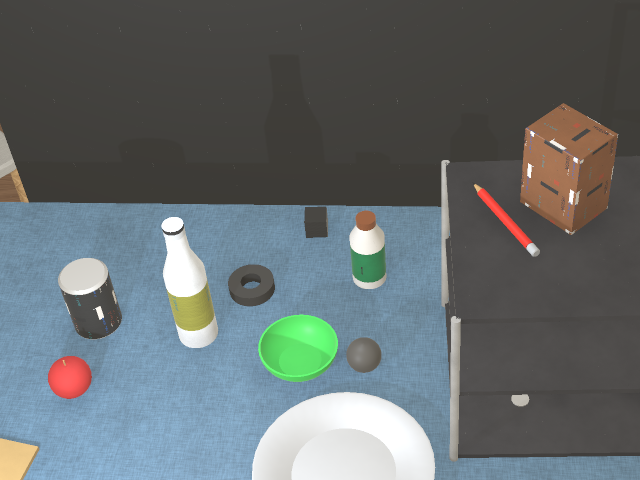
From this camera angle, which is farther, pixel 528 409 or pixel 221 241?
pixel 221 241

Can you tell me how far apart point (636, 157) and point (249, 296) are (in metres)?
0.609

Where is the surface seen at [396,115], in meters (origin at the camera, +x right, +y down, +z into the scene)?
(0.132, -0.215, 1.908)

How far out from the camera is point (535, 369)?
55.02 inches

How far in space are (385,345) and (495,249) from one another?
333 mm

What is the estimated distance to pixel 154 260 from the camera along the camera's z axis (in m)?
1.793

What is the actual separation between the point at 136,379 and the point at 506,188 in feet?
1.999

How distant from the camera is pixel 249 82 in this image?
1.888m

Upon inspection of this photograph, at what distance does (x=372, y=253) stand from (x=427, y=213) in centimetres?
20.1

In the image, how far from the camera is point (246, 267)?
174.0 cm

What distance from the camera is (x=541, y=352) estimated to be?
1416mm

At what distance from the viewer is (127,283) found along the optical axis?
176.2 centimetres

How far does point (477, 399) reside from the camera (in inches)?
60.71

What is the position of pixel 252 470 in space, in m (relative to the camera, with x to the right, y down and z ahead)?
(-0.090, 0.308, 1.478)

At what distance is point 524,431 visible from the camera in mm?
1499

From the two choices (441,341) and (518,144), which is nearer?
(441,341)

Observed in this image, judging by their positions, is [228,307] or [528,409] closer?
[528,409]
